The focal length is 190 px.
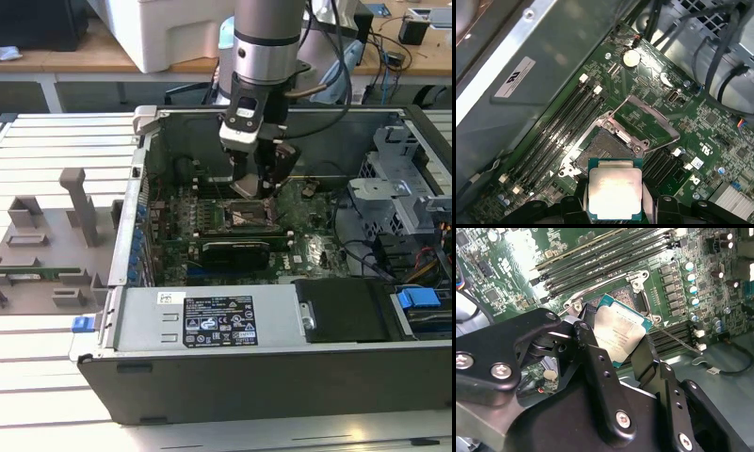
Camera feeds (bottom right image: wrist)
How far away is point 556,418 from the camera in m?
0.061

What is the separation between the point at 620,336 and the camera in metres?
0.148

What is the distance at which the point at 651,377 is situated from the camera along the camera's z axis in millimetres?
120

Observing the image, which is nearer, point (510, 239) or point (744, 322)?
point (510, 239)

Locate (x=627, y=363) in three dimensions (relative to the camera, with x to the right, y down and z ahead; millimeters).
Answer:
(33, 34, 254)

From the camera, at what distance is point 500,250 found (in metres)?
0.188

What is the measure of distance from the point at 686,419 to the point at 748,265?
17.4 cm

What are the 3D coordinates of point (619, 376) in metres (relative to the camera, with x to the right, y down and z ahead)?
(0.022, 0.055, 0.263)

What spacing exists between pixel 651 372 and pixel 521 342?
83mm

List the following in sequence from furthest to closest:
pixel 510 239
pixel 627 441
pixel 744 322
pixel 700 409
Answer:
pixel 744 322 → pixel 510 239 → pixel 700 409 → pixel 627 441

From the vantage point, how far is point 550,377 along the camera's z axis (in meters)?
0.261

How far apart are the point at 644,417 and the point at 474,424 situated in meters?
0.062

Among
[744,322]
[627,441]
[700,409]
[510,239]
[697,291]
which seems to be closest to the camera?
[627,441]

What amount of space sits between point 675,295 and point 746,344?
0.356 ft

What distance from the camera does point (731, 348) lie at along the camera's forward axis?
227 millimetres

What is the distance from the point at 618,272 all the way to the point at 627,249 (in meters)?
0.024

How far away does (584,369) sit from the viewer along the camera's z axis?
0.286 ft

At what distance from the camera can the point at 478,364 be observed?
60mm

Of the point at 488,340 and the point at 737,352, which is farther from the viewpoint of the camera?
the point at 737,352

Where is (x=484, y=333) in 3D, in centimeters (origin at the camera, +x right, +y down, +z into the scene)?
(-4.8, -0.2, 7.3)

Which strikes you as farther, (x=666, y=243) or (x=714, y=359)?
(x=714, y=359)

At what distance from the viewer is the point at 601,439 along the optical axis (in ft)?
0.200
